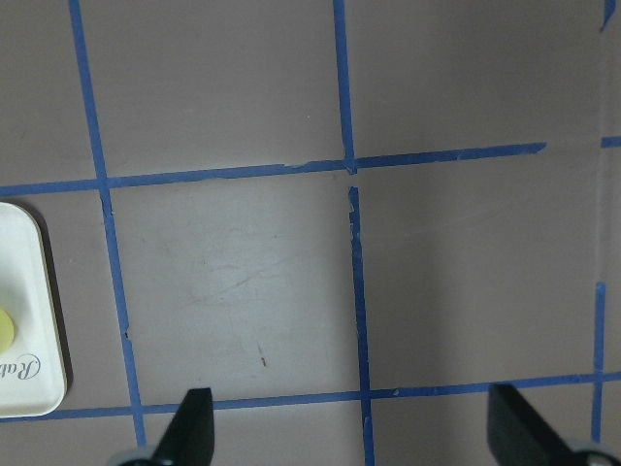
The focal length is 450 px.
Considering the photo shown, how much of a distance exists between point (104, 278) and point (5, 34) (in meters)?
0.243

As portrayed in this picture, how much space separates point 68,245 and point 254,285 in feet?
0.619

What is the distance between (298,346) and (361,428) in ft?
0.374

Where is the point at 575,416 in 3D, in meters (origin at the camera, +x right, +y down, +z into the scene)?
(0.278, 0.193, 0.474)

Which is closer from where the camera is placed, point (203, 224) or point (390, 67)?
point (390, 67)

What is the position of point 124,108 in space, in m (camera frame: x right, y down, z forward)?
(-0.177, -0.119, 0.422)

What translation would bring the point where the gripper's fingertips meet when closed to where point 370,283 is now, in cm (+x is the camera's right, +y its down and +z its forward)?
(4.5, -0.8, 29.0)

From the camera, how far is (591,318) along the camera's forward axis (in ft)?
1.491

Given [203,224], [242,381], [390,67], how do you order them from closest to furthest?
[390,67]
[203,224]
[242,381]

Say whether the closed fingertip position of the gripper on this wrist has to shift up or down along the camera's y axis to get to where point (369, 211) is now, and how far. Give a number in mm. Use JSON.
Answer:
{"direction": "up", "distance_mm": 80}

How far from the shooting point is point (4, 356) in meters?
0.463

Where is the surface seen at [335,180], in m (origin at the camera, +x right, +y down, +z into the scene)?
(0.021, -0.053, 0.433)

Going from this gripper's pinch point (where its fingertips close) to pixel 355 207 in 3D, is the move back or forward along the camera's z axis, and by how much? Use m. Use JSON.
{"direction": "forward", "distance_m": 0.277}

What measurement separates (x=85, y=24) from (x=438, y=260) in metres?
0.398

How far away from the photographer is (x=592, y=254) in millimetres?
443

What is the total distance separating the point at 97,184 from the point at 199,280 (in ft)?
0.440

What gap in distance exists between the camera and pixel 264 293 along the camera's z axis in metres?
0.453

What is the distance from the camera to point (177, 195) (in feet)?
1.432

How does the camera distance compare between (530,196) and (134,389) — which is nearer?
(530,196)

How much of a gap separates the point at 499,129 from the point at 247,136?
237 mm

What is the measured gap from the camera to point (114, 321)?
459mm

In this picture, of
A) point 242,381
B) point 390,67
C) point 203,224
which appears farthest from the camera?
point 242,381

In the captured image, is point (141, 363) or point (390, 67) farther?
point (141, 363)

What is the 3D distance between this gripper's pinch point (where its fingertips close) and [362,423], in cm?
35.0

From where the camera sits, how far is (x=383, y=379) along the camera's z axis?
0.468 m

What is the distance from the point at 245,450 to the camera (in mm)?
484

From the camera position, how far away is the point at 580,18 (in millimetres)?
406
